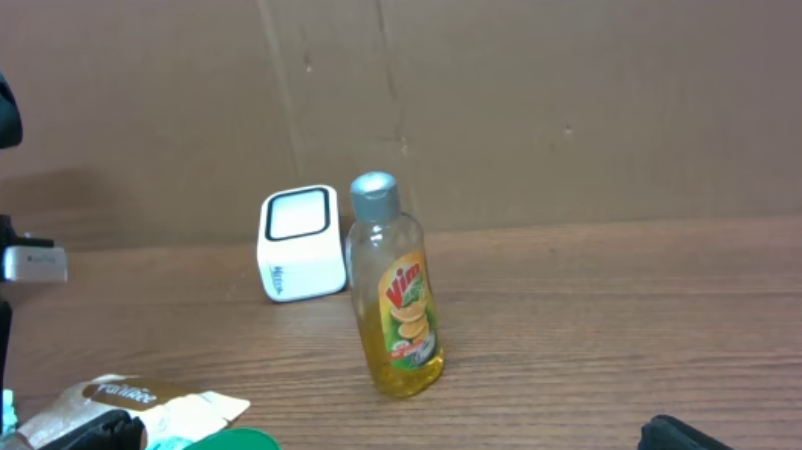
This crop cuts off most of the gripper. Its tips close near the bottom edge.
The gap from the gripper tips to the yellow bottle is around 0.248 m.
